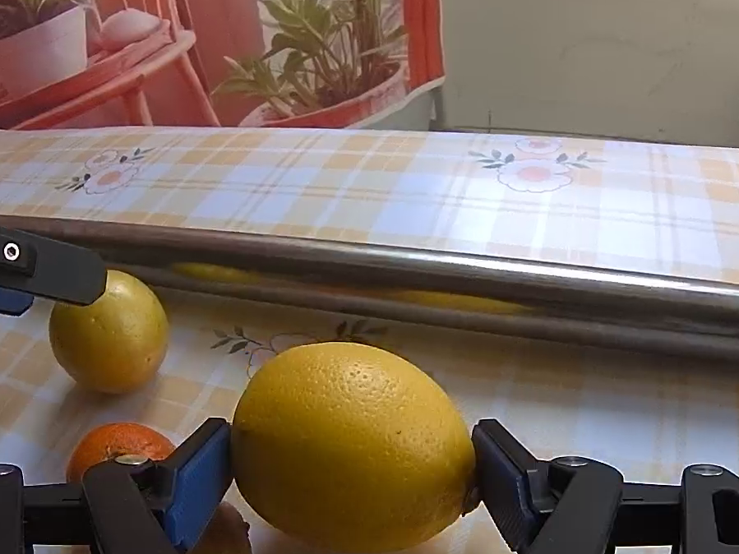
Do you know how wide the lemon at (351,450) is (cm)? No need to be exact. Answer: about 5 centimeters
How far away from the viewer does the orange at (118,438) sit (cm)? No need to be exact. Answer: about 17 centimeters
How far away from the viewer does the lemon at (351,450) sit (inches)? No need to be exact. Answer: about 5 inches
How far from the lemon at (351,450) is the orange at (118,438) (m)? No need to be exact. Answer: about 0.09 meters
